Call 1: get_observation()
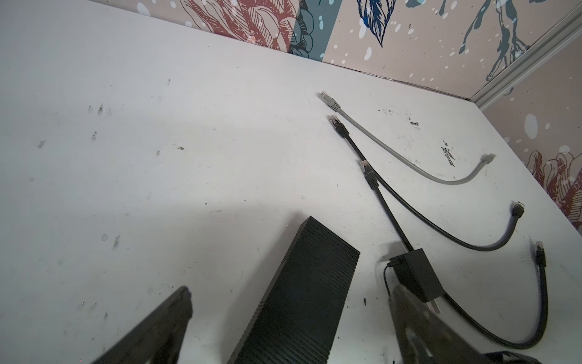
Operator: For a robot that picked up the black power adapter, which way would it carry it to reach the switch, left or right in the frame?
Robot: left
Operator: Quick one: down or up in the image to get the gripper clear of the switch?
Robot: up
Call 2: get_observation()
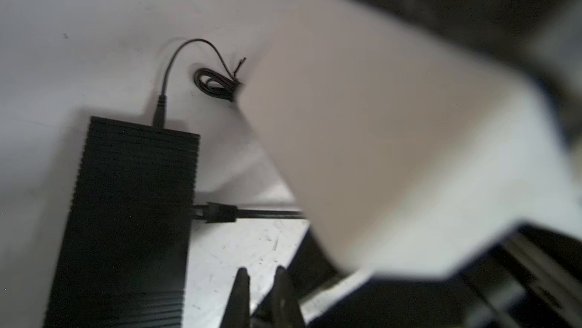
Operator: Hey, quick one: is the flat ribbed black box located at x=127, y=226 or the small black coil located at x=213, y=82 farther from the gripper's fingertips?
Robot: small black coil
